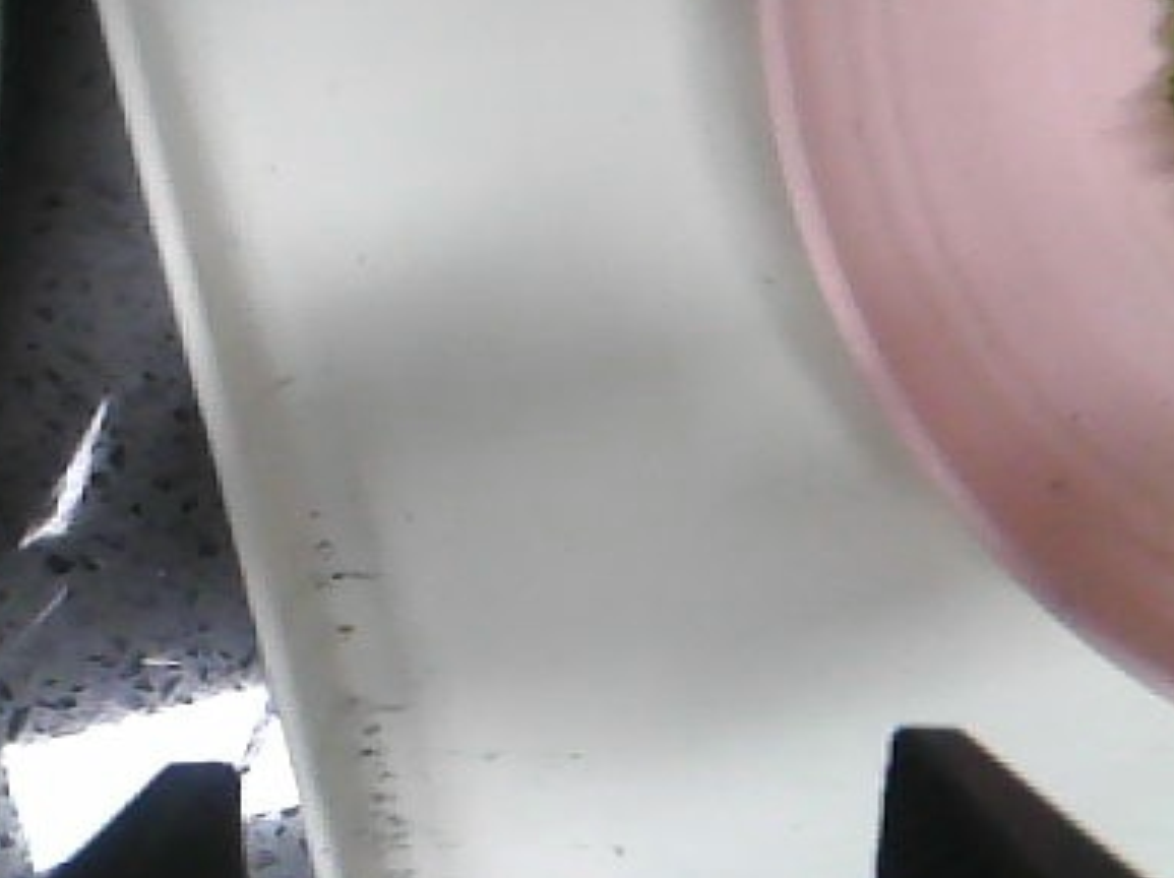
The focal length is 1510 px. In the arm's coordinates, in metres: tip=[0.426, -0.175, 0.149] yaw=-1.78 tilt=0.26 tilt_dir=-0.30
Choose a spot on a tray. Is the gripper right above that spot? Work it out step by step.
Tray: at (611, 580)
Going straight down, the gripper lands at: (531, 642)
Error right in the picture: about 0.011 m
Error up in the picture: about 0.007 m
Picture right, in the arm's axes = (cos(yaw), sin(yaw)) = (cos(-1.78), sin(-1.78)) = (-0.208, -0.978)
Picture up, in the arm's axes = (-sin(yaw), cos(yaw)) = (0.978, -0.208)
Move = error right * picture right + error up * picture up = 0.011 * (-0.208, -0.978) + 0.007 * (0.978, -0.208) = (0.005, -0.012) m
New position = tip + move = (0.426, -0.175) + (0.005, -0.012) = (0.431, -0.187) m
Distance to move = sqrt(0.005^2 + (-0.012)^2) = 0.013 m
Lined up (within 0.02 m)? 0.013 < 0.02, so yes
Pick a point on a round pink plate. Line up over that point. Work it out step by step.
Round pink plate: at (1141, 391)
Going straight down, the gripper lands at: (531, 642)
Error right in the picture: about 0.077 m
Error up in the picture: about 0.031 m
Picture right, in the arm's axes = (cos(yaw), sin(yaw)) = (cos(-1.78), sin(-1.78)) = (-0.208, -0.978)
Picture up, in the arm's axes = (-sin(yaw), cos(yaw)) = (0.978, -0.208)
Move = error right * picture right + error up * picture up = 0.077 * (-0.208, -0.978) + 0.031 * (0.978, -0.208) = (0.014, -0.082) m
New position = tip + move = (0.426, -0.175) + (0.014, -0.082) = (0.440, -0.257) m
Distance to move = sqrt(0.014^2 + (-0.082)^2) = 0.083 m
Already lined up (within 0.02 m)? 0.083 >= 0.02, so no
